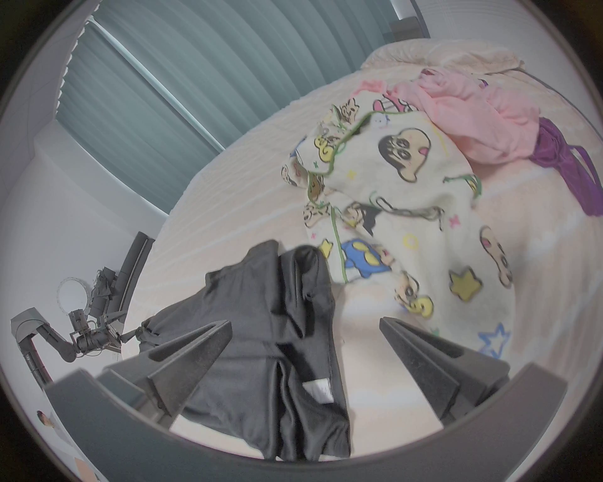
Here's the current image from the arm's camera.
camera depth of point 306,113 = 48.9 cm
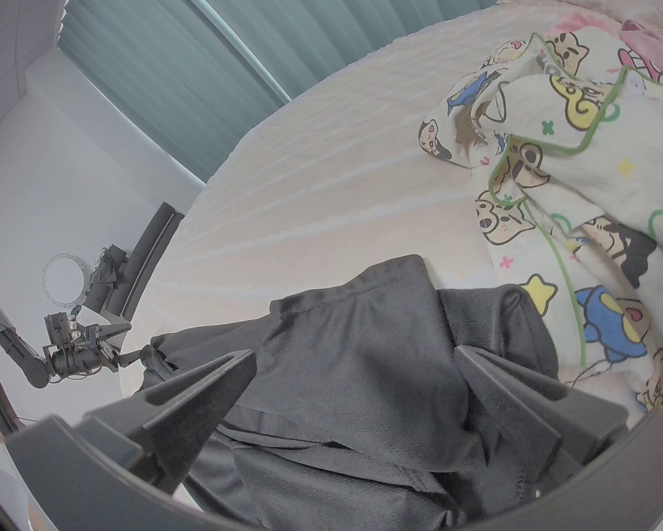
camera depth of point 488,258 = 11.8 cm
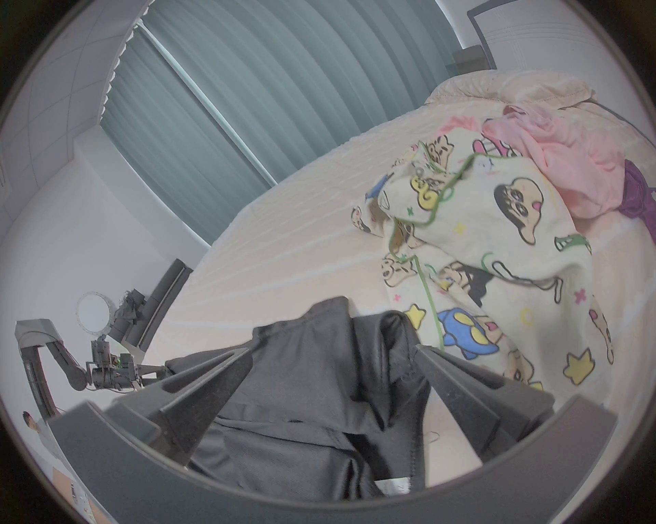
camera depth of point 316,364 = 15.9 cm
